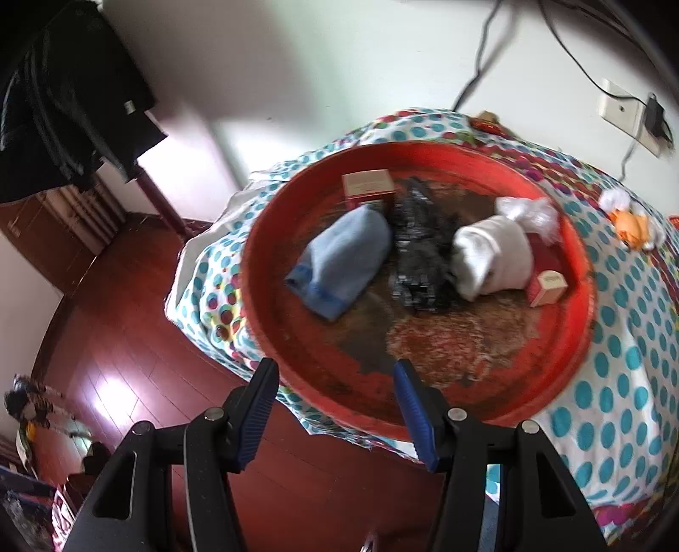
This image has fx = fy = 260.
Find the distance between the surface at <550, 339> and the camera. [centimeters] Around 16.1 centimeters
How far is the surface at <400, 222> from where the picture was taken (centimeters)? Around 21.0 centimeters
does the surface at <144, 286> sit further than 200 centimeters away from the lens No
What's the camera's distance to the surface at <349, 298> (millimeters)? Around 211 millimeters
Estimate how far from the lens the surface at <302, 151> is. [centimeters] Around 61.7 centimeters
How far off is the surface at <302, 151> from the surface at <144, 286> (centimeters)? Around 123.9 centimeters
